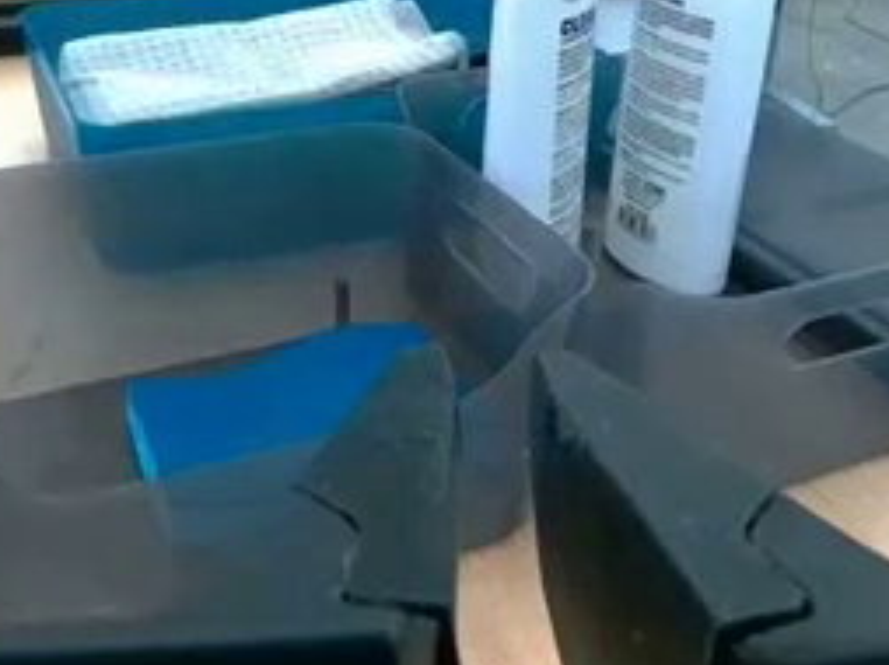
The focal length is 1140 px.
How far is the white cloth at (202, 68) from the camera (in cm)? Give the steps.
Real span ≈ 19.1 cm
Opposite edges: (65, 89), (446, 31)
Span in the image = √((446 - 65)² + (89 - 31)²) = 385 px
Depth = focal length · real span / span in the image = 1140 · 19.1 / 385 = 56.6 cm
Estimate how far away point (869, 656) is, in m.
0.045
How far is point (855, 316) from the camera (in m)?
0.349
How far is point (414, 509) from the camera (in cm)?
7.2
